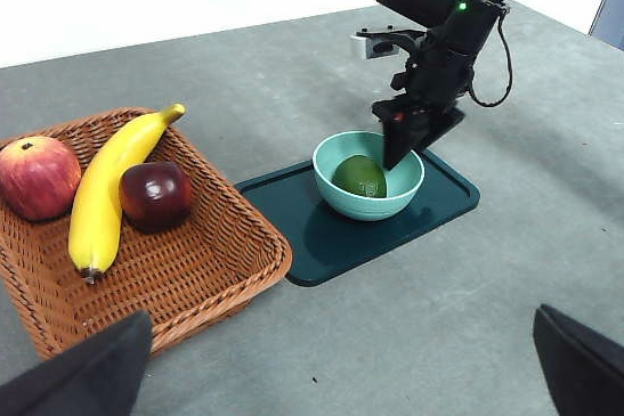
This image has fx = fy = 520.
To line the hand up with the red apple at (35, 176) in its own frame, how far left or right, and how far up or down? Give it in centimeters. 27.7 cm to the left; 7.4 cm down
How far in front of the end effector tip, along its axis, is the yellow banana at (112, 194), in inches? 13.9 in
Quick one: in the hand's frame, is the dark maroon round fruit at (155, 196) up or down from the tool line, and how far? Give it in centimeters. 9.4 cm down
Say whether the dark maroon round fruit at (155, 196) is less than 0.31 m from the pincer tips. No
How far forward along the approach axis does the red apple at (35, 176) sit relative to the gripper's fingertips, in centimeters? 33.7 cm
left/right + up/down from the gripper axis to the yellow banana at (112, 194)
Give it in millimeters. 219 mm to the left; 97 mm down
